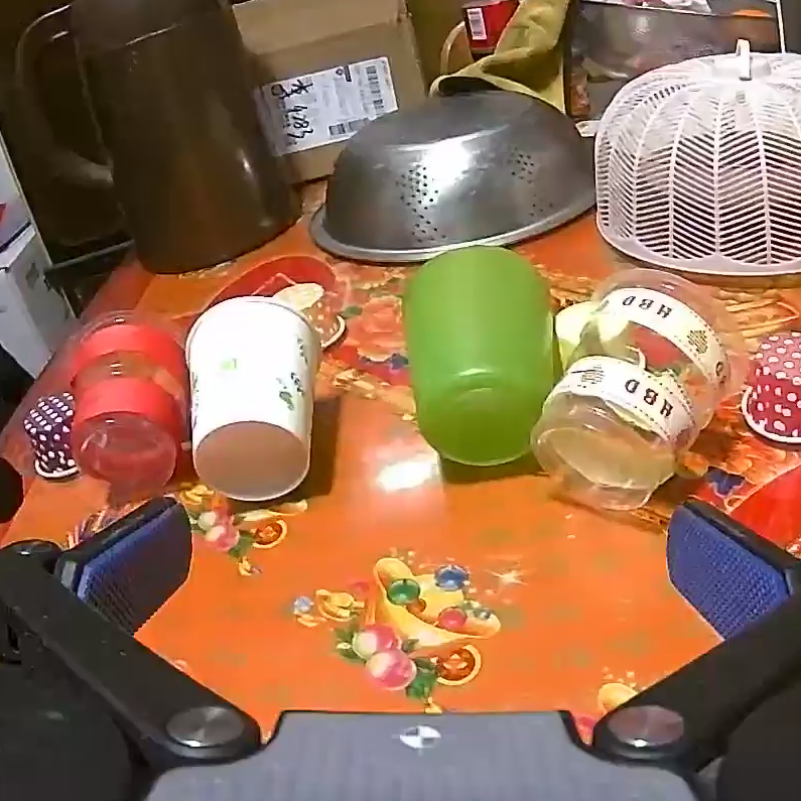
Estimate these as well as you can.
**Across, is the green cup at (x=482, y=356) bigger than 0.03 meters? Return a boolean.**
True

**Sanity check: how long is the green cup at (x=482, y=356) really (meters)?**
About 0.10 meters.

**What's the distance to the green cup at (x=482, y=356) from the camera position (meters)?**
About 0.31 meters.

